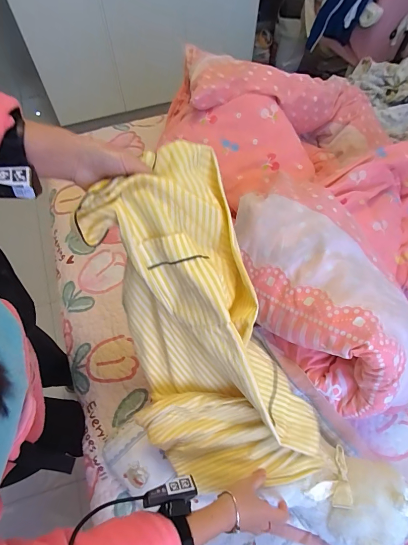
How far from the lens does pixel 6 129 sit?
36.7 cm

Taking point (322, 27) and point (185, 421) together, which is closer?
point (185, 421)

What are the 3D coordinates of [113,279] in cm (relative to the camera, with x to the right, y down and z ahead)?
(-26.0, 2.9, 89.9)

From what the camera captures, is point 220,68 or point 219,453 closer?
point 219,453

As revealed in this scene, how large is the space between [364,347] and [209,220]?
0.31 m

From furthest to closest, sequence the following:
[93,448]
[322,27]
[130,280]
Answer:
[322,27] > [93,448] > [130,280]

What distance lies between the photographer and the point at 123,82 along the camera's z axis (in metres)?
1.88

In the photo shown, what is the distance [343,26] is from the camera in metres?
1.60

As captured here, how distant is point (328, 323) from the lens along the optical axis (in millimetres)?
519

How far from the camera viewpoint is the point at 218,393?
1.743 feet

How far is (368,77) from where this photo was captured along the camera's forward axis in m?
1.24

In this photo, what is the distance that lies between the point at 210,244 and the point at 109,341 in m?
0.48

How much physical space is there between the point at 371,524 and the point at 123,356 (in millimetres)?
608

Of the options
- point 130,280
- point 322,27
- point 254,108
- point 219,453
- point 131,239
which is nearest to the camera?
point 131,239

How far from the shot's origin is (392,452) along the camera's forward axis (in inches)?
26.33

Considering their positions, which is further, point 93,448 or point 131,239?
point 93,448

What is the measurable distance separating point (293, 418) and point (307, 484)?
112 mm

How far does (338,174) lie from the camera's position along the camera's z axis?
796 mm

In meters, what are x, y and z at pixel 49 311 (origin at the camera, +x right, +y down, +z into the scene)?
(-0.725, 0.191, 1.436)

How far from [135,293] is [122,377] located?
374 millimetres

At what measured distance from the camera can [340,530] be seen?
1.496 ft

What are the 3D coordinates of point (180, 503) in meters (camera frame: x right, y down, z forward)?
(-0.031, 0.302, 0.365)

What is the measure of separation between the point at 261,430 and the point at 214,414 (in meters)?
0.08
